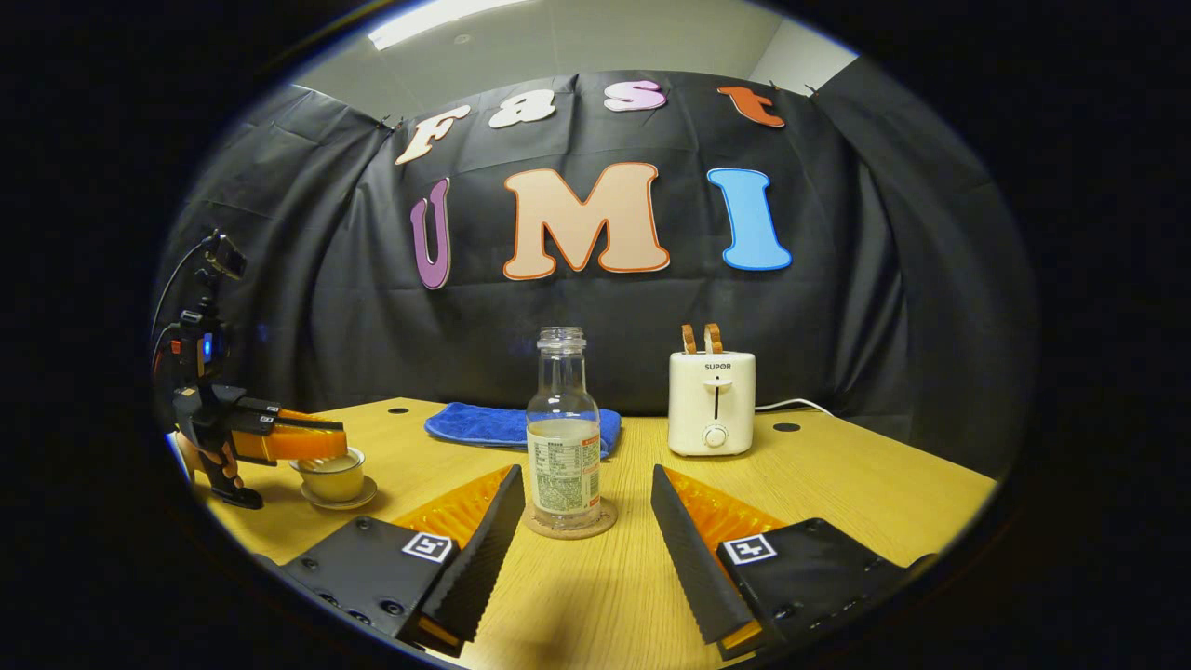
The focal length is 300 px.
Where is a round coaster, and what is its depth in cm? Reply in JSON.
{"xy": [606, 522], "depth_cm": 19.5}
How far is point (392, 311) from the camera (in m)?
0.64
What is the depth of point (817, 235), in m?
0.45
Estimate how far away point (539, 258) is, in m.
0.55
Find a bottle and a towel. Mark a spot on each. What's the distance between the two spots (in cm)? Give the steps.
Bottle: pixel (560, 412), depth ~ 18.6 cm
Towel: pixel (469, 424), depth ~ 41.9 cm
Gap across the image ~ 19.9 cm
Depth gap = 41.9 - 18.6 = 23.3 cm
Straight-line distance = sqrt(gap across the image**2 + depth gap**2) = sqrt(19.9**2 + 23.3**2) = 30.6 cm
